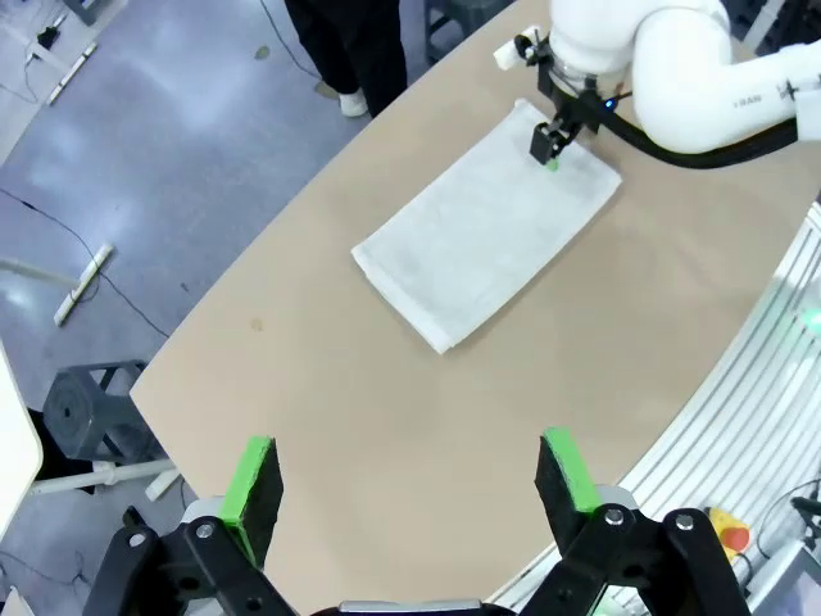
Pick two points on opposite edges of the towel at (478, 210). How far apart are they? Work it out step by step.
Real size ≈ 19.1 cm
Edge pixels: (444, 172), (535, 274)
Size in the image = √((535 - 444)² + (274 - 172)²) = 137 px
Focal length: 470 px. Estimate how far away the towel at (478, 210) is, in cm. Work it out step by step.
Depth = focal length · real size / size in the image = 470 · 19.1 / 137 = 65.5 cm
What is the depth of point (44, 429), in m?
1.316
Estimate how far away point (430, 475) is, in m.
0.577
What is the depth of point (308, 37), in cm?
118.6
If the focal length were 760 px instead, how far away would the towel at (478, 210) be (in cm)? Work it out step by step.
Depth = focal length · real size / size in the image = 760 · 19.1 / 137 = 106.0 cm
